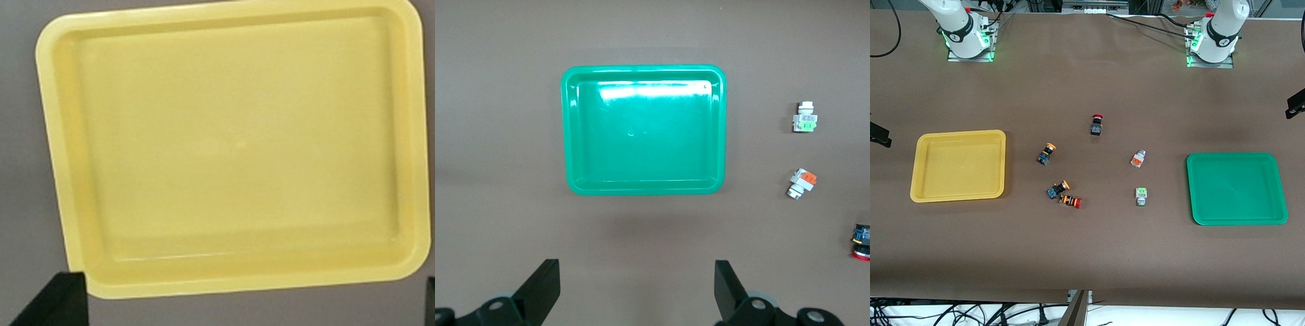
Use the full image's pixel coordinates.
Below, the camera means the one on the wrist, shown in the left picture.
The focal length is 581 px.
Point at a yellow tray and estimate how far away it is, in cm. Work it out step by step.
Location: (236, 144)
Edge pixels: (53, 161), (427, 132)
Apparent size = sqrt((427 - 53)^2 + (161 - 132)^2) = 375 px
True size ≈ 33.3 cm
Depth = focal length * true size / apparent size = 581 * 33.3 / 375 = 51.6 cm
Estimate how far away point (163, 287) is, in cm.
53.6
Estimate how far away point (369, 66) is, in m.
0.53
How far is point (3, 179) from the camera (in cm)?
54.7
